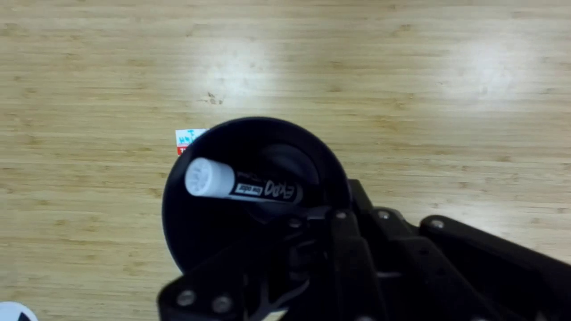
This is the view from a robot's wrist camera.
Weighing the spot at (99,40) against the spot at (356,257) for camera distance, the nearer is the spot at (356,257).
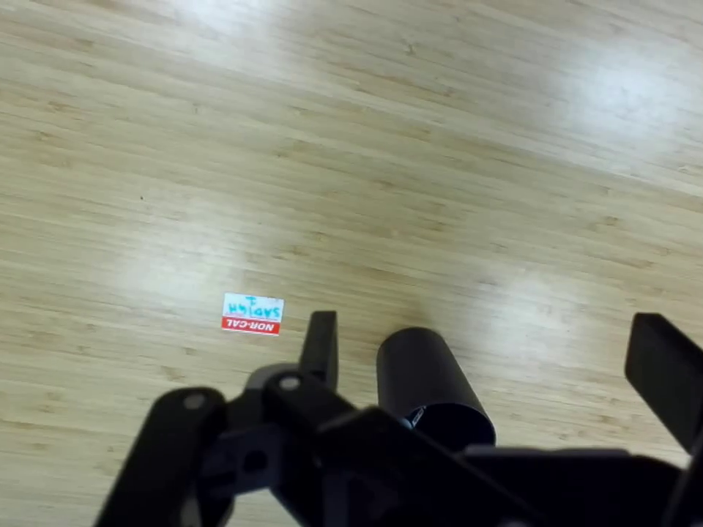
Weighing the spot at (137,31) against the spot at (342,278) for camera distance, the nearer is the spot at (137,31).
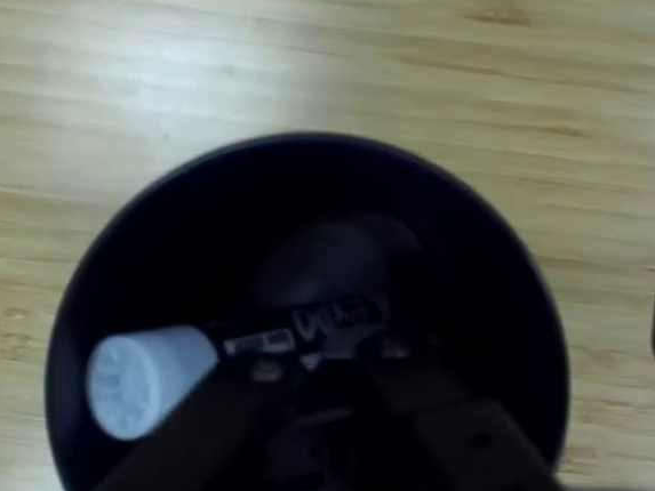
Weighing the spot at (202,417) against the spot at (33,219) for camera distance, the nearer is the spot at (202,417).
